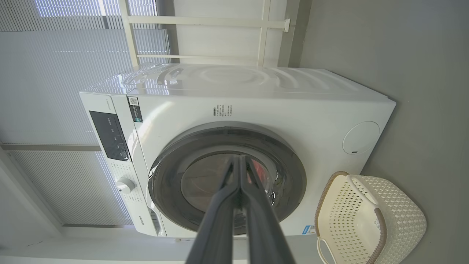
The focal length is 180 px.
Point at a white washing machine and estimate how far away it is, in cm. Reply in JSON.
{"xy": [180, 116], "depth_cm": 41.2}
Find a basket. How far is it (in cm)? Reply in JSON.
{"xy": [365, 213], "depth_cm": 54.0}
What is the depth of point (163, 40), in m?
0.983
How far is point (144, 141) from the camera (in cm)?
45.1
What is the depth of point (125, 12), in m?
0.856
